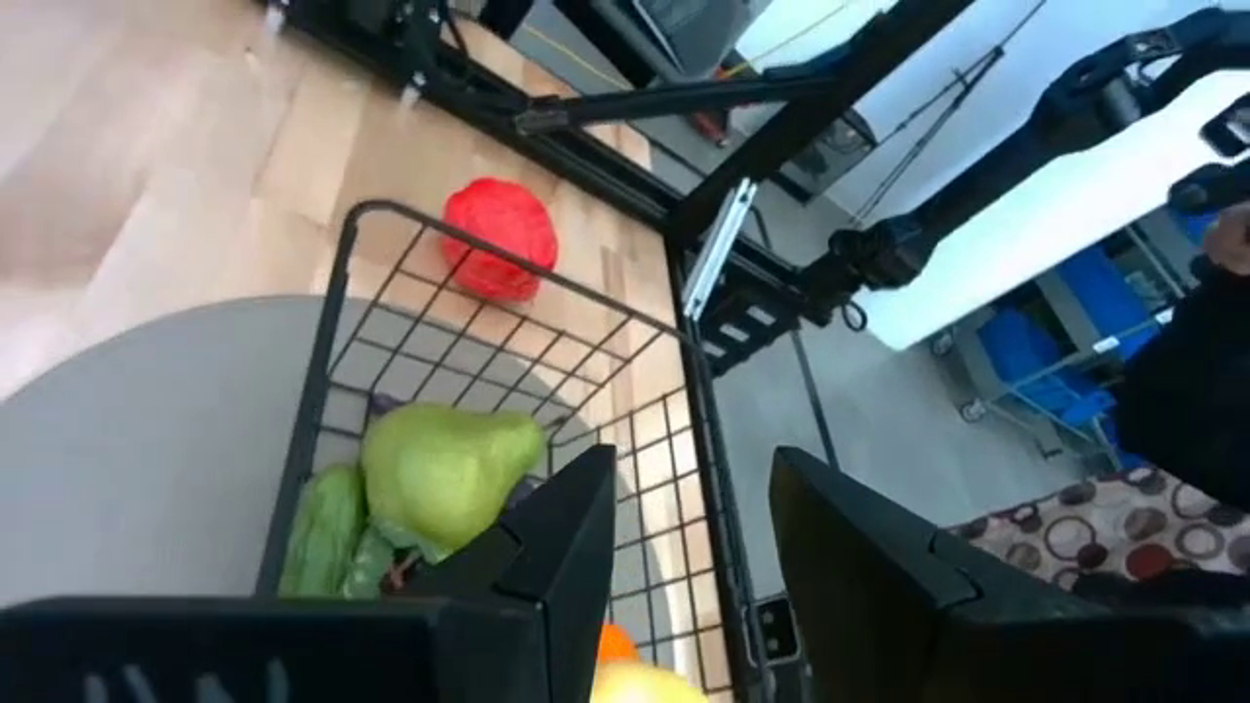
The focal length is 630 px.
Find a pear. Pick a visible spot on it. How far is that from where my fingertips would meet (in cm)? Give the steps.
Where the fingertips would meet: at (689, 469), depth ≈ 11.0 cm
Pear: at (450, 457), depth ≈ 29.6 cm
Forward = object depth - fingertip depth = 29.6 - 11.0 = 18.6 cm
Right of the fingertips ≈ -9.5 cm
Down from the fingertips ≈ 2.7 cm
Straight-line distance = sqrt(forward^2 + right^2 + down^2) = sqrt(18.6^2 + (-9.5)^2 + 2.7^2) = 21.1 cm
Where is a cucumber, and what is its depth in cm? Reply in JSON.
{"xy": [327, 528], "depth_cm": 27.6}
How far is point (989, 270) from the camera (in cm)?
348.5
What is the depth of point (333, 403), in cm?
35.8
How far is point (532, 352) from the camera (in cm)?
49.0
